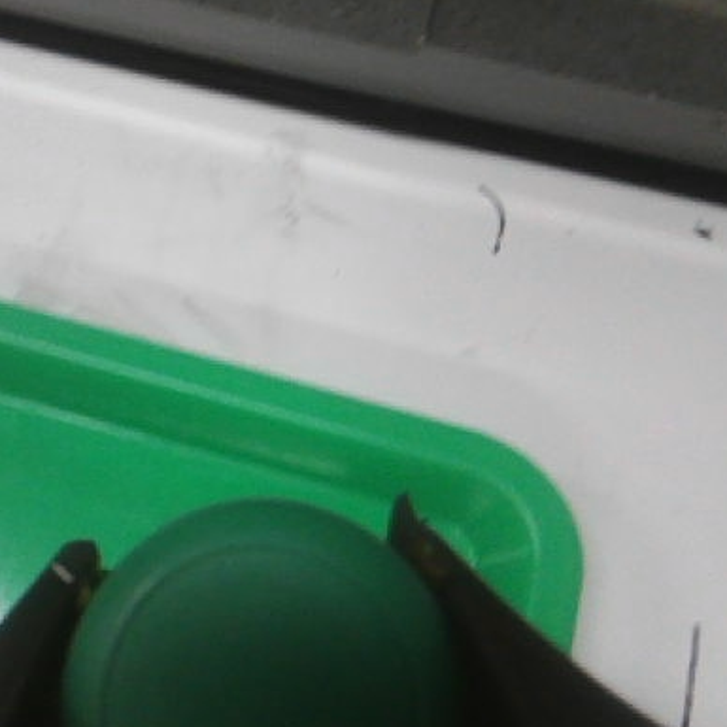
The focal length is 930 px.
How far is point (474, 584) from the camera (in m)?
0.096
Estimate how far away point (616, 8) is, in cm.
25.2
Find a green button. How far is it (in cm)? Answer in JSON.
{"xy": [259, 680], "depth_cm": 8.2}
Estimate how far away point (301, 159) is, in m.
0.338
